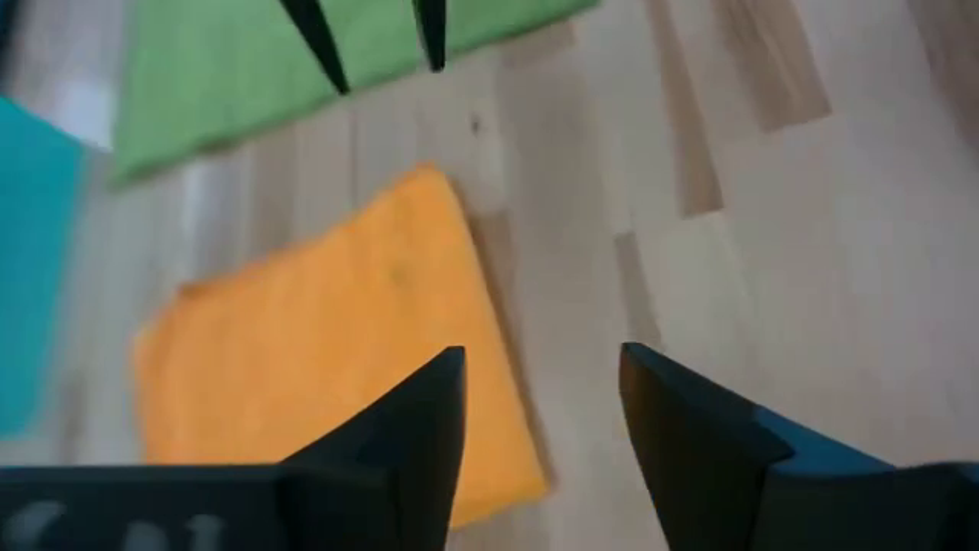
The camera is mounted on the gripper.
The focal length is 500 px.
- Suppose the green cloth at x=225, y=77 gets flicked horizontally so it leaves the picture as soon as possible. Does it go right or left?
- left
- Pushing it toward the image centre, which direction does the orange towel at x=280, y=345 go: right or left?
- right
